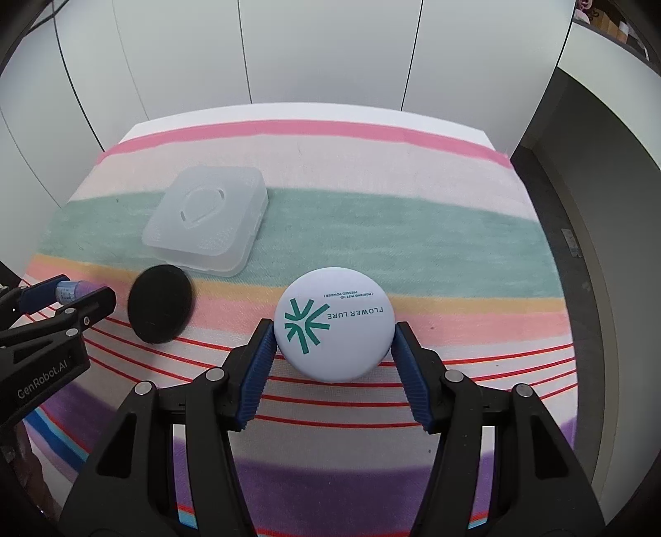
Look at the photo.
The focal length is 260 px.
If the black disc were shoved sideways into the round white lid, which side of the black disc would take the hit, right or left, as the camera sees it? right
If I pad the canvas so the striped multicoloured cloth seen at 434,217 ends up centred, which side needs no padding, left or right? left
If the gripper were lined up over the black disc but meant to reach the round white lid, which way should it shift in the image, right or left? right
